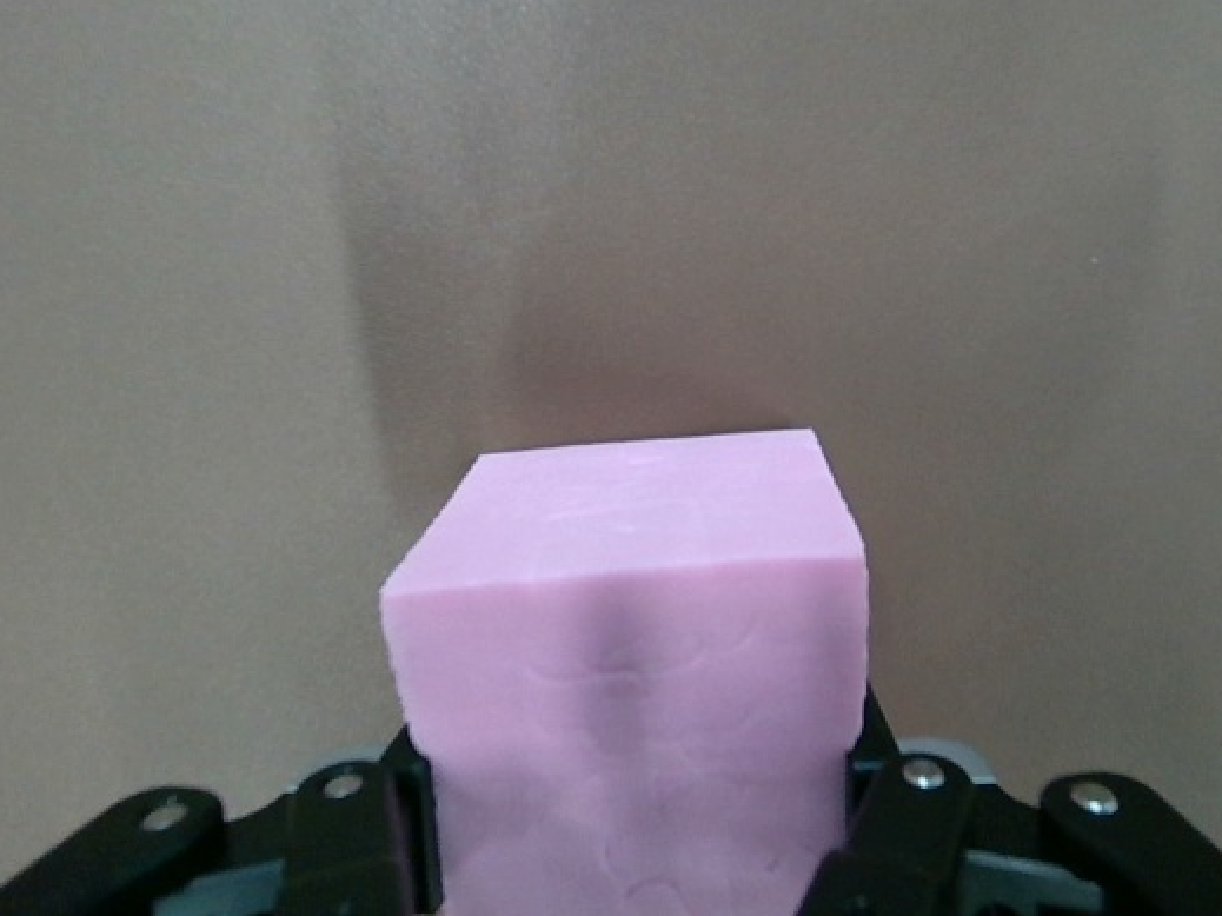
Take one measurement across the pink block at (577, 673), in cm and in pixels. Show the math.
Real span: about 5.9 cm
Edges: (394, 673), (865, 673)
Apparent span = 865 - 394 = 471 px
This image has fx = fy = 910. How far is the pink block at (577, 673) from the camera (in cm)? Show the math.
Distance = focal length * real span / apparent span = 910 * 5.9 / 471 = 11.4 cm
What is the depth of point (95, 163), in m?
0.156
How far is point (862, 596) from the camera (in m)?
0.114
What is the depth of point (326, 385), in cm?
16.6
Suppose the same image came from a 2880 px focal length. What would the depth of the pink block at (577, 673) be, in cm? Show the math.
Distance = focal length * real span / apparent span = 2880 * 5.9 / 471 = 36.1 cm
